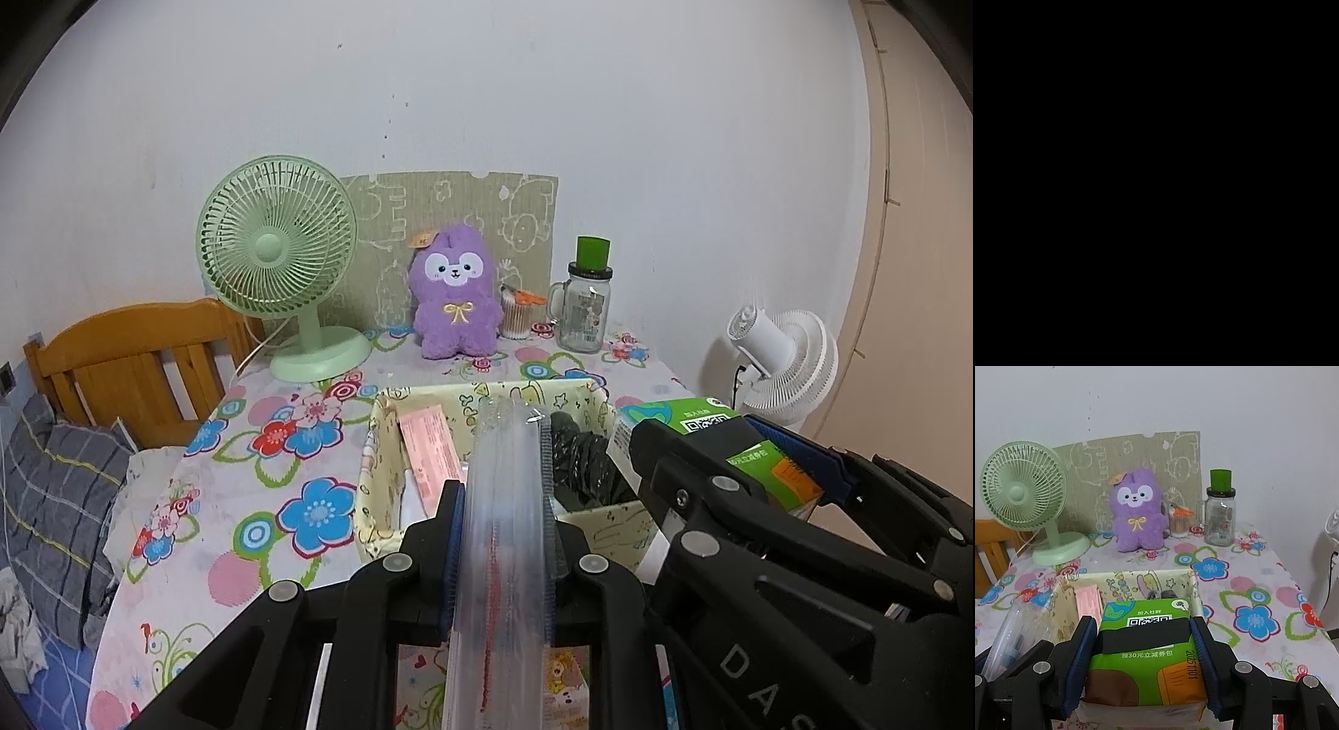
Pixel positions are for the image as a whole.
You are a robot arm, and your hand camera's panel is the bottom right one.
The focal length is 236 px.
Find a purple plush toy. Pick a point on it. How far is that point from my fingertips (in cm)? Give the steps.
Where the fingertips would meet: pixel (1144, 627), depth ≈ 12.9 cm
Purple plush toy: pixel (1138, 515), depth ≈ 56.9 cm
Forward = object depth − fingertip depth = 56.9 − 12.9 = 44.0 cm
Right of the fingertips ≈ -1.0 cm
Down from the fingertips ≈ -15.3 cm
Straight-line distance = √(forward² + right² + down²) = √(44.0² + (-1.0)² + (-15.3)²) = 46.6 cm
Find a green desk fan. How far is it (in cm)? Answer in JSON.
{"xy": [1026, 492], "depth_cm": 44.2}
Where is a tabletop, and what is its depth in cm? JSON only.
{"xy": [1258, 568], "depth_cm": 47.2}
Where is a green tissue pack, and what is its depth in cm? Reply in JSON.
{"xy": [1144, 644], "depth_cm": 10.4}
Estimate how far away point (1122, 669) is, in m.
0.091
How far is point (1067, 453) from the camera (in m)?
0.611
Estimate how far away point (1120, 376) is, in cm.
48.8
